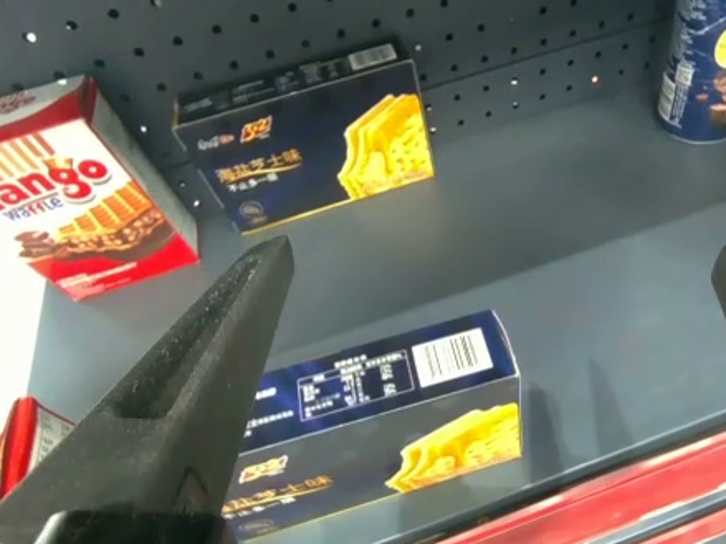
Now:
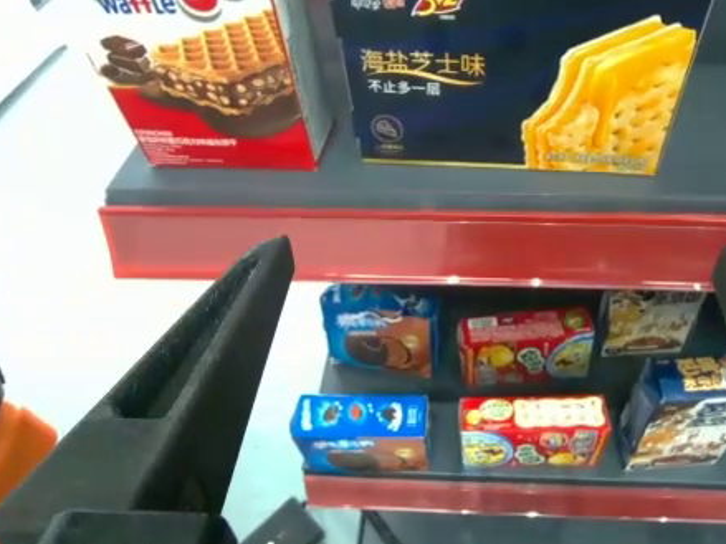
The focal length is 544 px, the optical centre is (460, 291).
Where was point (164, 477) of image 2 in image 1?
on the gripper
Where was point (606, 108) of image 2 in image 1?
[456, 454]
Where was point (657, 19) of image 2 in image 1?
[475, 413]
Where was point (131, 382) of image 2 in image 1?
on the gripper
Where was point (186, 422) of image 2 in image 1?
on the gripper
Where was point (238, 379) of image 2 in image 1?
on the gripper
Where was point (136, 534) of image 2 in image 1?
on the gripper
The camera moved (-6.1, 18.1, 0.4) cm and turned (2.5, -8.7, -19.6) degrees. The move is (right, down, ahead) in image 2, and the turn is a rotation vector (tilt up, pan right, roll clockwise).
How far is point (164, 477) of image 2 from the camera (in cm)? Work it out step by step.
Same point in image 1: it moves with the camera, so can't triangulate
Depth ~ 7.3 cm
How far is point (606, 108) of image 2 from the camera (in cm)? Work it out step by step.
Same point in image 1: (456, 454)
Lens distortion: small
With the camera's turn undone = (456, 454) rotated by (-2.5, 8.7, 19.6) degrees = (478, 483)
Parallax in y = 483 - 108 = 375 px
Pixels from centre = 483 - 291 = 192 px
Depth = (focal length * move down - pixels from centre * move ahead) / parallax = (544 * 18.1 - 192 * 0.4) / 375 = (9846.4 - 76.8) / 375 = 9769.6 / 375 = 26.1 cm
